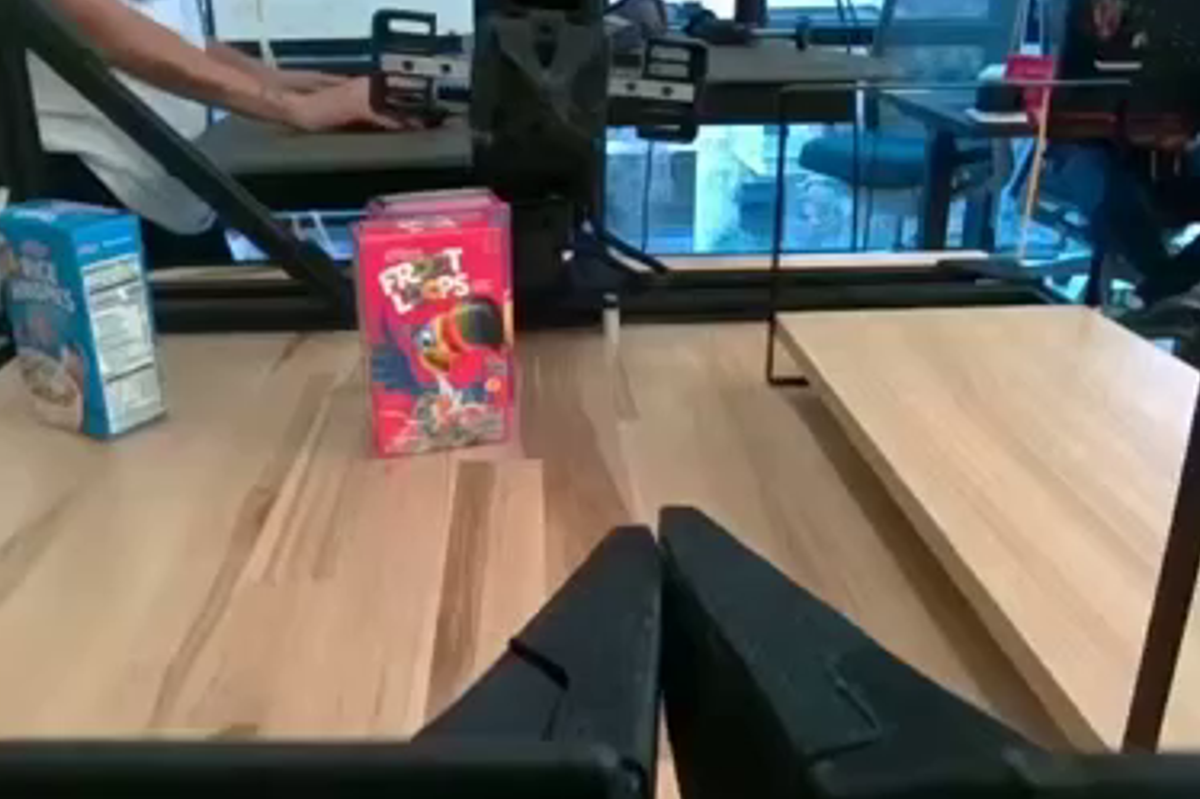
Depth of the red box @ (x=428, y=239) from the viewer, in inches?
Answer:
21.4 in
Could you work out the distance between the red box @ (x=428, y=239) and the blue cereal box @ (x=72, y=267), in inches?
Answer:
7.7 in
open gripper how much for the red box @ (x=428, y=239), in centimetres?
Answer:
7.9 cm
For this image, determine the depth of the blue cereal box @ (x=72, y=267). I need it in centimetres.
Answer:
55.9 cm
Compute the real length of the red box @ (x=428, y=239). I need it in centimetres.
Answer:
13.9 cm
